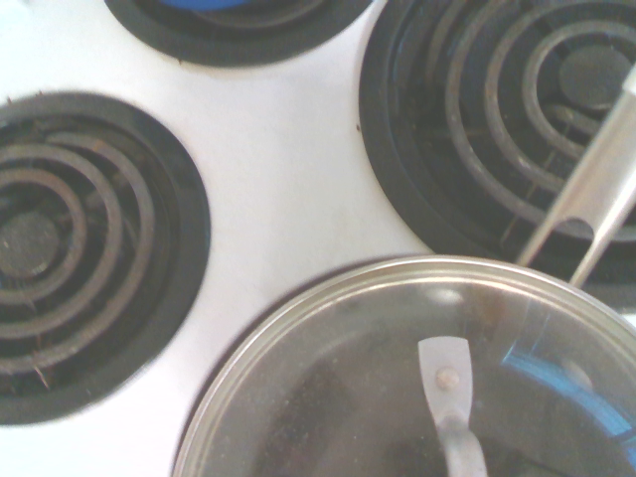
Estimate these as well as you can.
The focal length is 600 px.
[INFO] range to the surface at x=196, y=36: 0.35 m
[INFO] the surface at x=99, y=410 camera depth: 0.30 m
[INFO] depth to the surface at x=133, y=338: 0.30 m
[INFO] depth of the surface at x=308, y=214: 0.32 m
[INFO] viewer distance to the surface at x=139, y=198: 0.32 m
